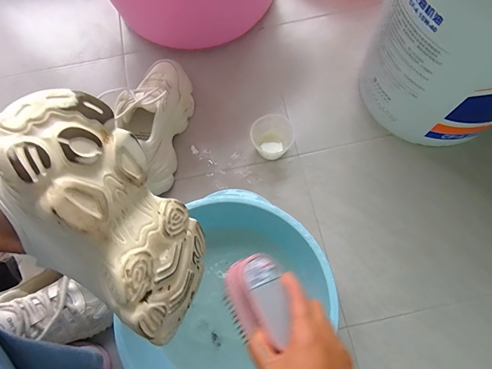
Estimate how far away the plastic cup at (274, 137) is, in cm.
57.9
